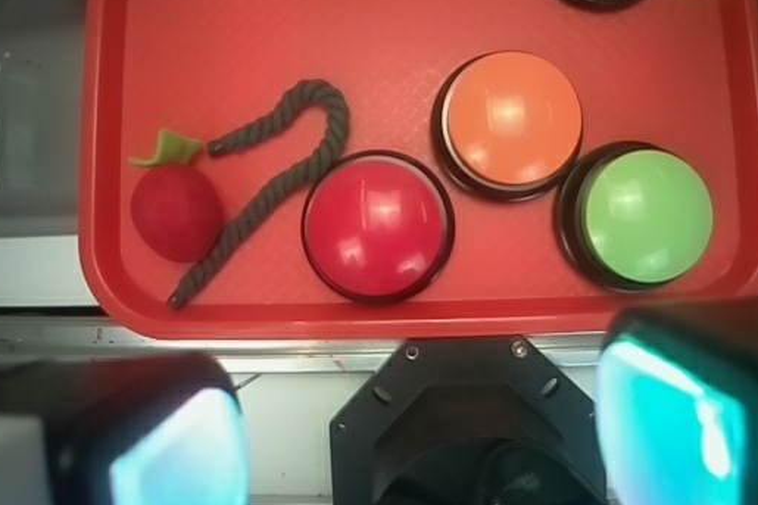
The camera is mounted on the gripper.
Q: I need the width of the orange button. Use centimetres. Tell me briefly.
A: I'd put it at 7.5 cm.
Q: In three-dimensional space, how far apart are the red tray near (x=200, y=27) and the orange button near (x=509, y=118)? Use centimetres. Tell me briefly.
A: roughly 19.4 cm
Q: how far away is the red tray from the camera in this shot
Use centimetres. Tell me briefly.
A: About 28.8 cm.
